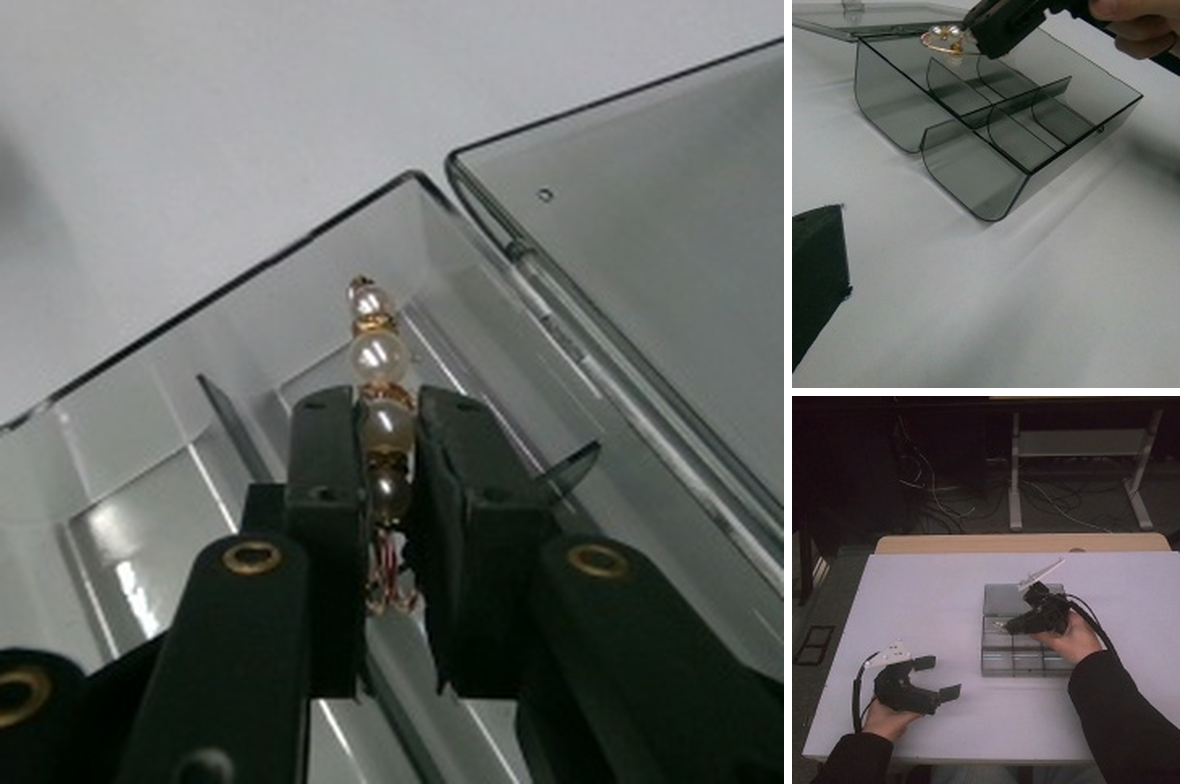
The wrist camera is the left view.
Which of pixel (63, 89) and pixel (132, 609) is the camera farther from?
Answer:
Pixel (63, 89)
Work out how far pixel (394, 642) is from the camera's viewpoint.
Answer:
0.150m
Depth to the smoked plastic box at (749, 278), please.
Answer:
0.175m
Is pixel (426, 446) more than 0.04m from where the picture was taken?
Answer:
Yep
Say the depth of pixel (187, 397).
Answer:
0.157m
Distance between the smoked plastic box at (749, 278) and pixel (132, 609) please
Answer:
0.163m
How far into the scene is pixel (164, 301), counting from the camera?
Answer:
0.195m
